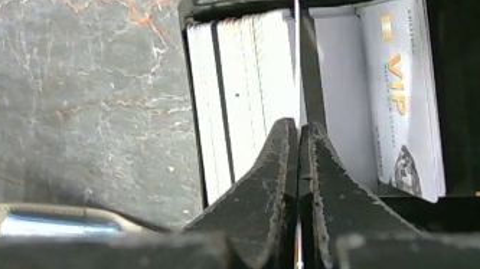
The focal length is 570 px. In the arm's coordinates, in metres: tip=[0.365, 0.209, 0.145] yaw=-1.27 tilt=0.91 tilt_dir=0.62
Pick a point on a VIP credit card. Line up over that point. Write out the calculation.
VIP credit card: at (397, 36)
Going straight down, the gripper lands at: (392, 96)
Gap right in the image ≈ 0.004 m
Gap up in the image ≈ 0.027 m
Image right, in the arm's axes = (cos(yaw), sin(yaw)) = (cos(-1.27), sin(-1.27)) = (0.296, -0.955)
Image up, in the arm's axes = (-sin(yaw), cos(yaw)) = (0.955, 0.296)
Move = gap right · image right + gap up · image up = 0.004 · (0.296, -0.955) + 0.027 · (0.955, 0.296) = (0.027, 0.004) m
Target = tip + move = (0.365, 0.209) + (0.027, 0.004) = (0.392, 0.213) m
Distance to move = √(0.027² + 0.004²) = 0.027 m
Already lined up (within 0.02 m)? 0.027 ≥ 0.02, so no
